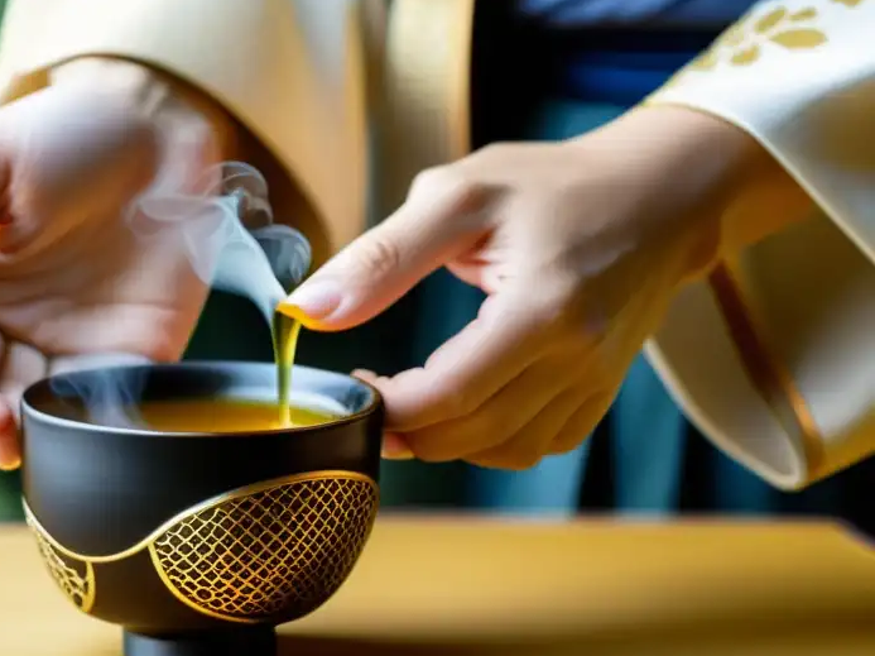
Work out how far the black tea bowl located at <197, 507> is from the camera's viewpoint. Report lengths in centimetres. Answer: 64.3 cm.
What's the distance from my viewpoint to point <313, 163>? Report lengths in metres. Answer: 0.844 m.
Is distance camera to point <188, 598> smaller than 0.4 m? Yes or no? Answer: No.
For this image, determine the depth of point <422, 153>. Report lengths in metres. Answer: 0.866 m.
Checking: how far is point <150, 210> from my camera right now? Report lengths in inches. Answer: 30.8 in.
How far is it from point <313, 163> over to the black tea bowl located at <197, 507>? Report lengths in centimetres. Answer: 23.0 cm.
